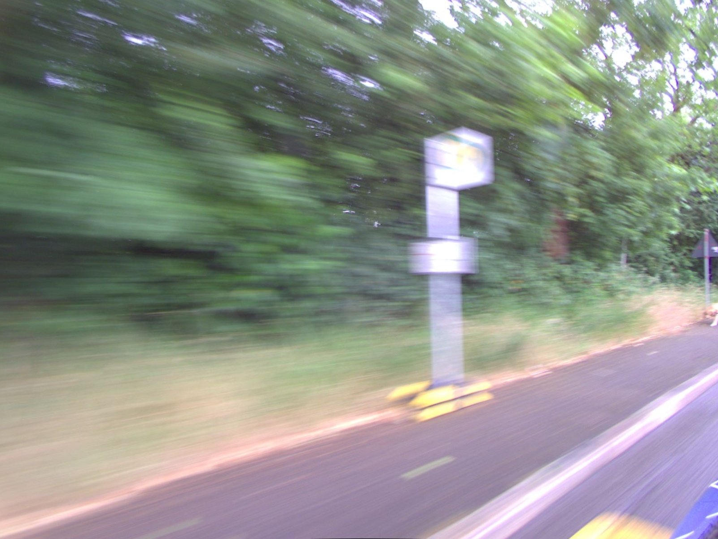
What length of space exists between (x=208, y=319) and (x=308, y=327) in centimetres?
135

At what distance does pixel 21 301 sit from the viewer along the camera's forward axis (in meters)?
4.15

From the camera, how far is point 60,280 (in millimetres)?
4209

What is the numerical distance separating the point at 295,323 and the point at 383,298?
171 centimetres

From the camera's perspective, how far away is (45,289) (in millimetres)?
4225

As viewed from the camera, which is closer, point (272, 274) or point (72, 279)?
point (72, 279)

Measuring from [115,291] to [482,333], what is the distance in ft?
16.1

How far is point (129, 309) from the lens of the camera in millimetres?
4887

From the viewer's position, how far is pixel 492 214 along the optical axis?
7153 millimetres

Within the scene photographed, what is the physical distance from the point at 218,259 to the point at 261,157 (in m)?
1.46

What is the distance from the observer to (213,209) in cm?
539

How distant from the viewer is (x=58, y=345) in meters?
4.27

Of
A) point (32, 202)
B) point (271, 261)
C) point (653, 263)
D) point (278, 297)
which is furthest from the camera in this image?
point (653, 263)

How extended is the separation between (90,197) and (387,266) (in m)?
3.98

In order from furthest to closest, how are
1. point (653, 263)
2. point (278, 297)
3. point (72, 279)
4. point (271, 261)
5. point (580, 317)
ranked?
1. point (653, 263)
2. point (580, 317)
3. point (278, 297)
4. point (271, 261)
5. point (72, 279)

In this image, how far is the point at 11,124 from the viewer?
10.9ft

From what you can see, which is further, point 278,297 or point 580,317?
point 580,317

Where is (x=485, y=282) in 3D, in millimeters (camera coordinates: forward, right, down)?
(9521, 2728, 272)

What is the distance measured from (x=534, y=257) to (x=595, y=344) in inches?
149

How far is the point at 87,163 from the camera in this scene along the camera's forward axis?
10.2 ft

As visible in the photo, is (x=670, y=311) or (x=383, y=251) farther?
(x=670, y=311)

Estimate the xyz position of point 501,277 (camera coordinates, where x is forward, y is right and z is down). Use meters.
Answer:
(8.83, 2.86, 0.16)

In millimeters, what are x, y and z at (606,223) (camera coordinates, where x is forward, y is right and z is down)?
(10894, 6118, -1090)
